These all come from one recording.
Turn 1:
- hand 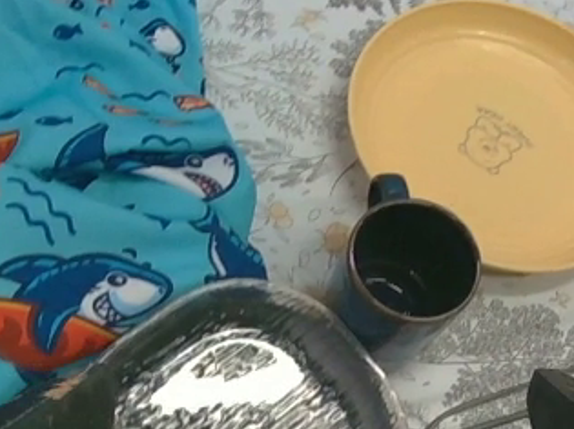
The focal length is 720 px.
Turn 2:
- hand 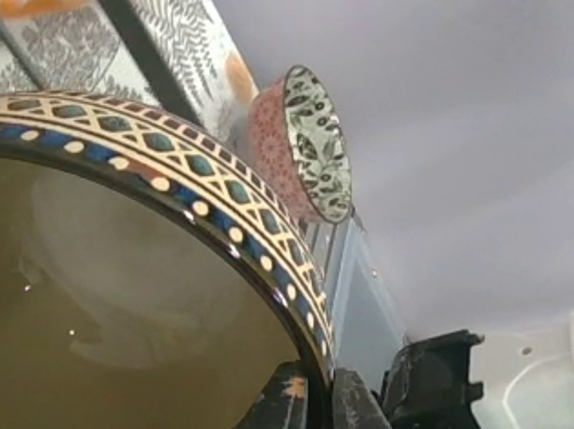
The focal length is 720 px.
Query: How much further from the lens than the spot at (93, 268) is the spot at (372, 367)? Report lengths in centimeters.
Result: Approximately 52.6 cm
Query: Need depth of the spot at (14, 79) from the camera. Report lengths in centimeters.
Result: Approximately 34.2 cm
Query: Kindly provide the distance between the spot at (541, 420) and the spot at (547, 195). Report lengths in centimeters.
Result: Approximately 33.0 cm
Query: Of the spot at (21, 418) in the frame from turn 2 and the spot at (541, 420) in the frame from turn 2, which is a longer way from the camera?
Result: The spot at (541, 420) in the frame from turn 2
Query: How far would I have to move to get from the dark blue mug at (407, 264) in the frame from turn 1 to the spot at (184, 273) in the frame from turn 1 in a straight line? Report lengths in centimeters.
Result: Approximately 11.8 cm
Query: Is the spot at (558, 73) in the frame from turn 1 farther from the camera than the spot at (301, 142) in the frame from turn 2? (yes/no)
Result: No
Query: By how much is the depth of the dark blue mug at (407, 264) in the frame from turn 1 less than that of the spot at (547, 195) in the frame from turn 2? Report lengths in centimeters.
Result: 30.5 cm
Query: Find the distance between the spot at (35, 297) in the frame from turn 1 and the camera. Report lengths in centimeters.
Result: Approximately 31.2 cm
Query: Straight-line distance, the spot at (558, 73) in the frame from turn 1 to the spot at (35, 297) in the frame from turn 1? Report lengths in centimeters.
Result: Approximately 37.0 cm
